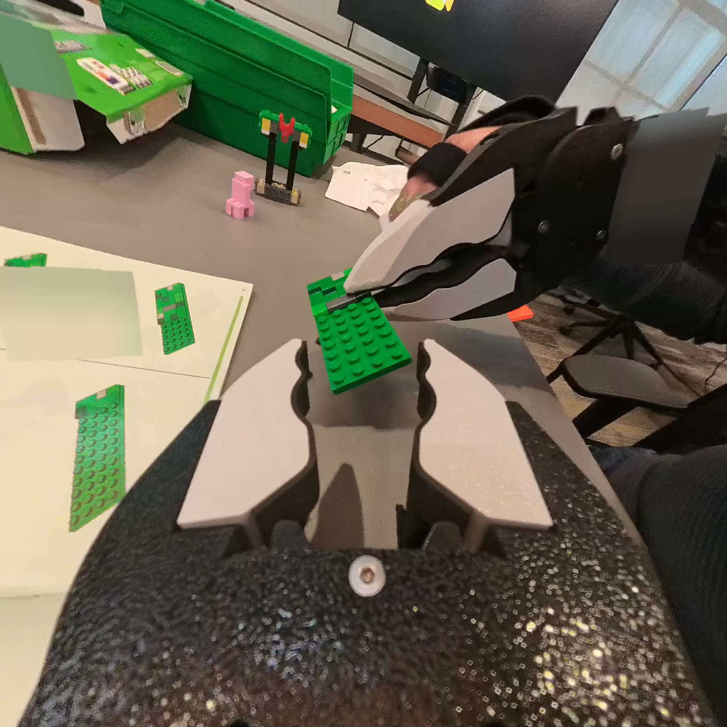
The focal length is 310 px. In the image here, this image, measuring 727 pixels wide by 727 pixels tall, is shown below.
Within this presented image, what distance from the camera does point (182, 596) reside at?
1.85 inches

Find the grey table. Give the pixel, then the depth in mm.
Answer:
(177, 204), 297 mm

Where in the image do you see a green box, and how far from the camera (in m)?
[117, 78], 0.285 m

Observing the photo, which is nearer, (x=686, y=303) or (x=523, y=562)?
(x=523, y=562)

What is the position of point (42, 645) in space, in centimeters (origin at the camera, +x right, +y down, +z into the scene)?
(-9.8, 8.6, 9.4)

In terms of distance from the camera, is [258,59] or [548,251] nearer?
[548,251]

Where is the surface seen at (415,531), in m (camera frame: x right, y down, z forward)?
(0.028, 0.089, 0.161)

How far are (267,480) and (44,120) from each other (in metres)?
0.394

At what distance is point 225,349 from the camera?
0.197 meters

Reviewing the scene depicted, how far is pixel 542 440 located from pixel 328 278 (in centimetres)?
13.6

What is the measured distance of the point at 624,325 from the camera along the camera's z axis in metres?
1.967

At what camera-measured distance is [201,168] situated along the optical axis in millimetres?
369

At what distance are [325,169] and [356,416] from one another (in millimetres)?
492

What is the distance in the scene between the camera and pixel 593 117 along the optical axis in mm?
144

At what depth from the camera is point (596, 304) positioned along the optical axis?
92.52 inches

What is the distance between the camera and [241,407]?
89 millimetres

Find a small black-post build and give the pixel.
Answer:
(281,158)

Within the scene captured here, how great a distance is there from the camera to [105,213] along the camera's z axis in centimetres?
25.2

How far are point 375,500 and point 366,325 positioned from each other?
9.5cm

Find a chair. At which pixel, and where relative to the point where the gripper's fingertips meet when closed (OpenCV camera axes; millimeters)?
(621, 377), offset (406, 31, 336)

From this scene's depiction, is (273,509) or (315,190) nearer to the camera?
(273,509)

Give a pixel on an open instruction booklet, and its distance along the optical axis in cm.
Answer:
[117, 393], 15.7 cm

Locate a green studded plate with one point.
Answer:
(361, 345)
